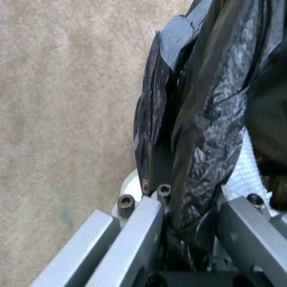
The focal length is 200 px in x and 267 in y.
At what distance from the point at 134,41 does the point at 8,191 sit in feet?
1.20

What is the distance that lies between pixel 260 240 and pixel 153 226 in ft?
0.13

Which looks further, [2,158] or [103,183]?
[103,183]

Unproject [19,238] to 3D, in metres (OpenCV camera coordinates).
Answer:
(-0.223, 0.128, 0.366)

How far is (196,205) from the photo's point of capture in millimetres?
81

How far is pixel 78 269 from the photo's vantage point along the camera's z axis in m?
0.07

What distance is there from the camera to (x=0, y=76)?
1.219 feet

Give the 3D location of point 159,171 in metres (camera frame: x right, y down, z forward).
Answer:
(0.011, 0.013, 0.124)

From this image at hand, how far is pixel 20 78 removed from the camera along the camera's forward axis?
385 millimetres

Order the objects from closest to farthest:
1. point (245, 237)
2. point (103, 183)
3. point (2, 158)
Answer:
point (245, 237) < point (2, 158) < point (103, 183)

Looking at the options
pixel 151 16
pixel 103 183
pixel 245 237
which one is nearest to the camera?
pixel 245 237

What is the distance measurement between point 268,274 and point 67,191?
396 millimetres

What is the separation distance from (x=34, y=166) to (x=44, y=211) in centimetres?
6.8

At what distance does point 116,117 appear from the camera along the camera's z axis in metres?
0.46

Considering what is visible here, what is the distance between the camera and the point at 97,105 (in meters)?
0.44

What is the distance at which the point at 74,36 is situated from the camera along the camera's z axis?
1.423 feet

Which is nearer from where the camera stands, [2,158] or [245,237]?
[245,237]

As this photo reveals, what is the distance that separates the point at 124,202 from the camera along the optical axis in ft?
0.33

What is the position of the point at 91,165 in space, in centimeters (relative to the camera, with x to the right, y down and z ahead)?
(-11.2, 3.5, 42.8)

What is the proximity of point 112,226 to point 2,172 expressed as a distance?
1.217 ft

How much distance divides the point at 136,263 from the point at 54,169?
0.37 m

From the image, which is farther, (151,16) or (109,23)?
(151,16)

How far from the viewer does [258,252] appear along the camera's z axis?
0.222 ft
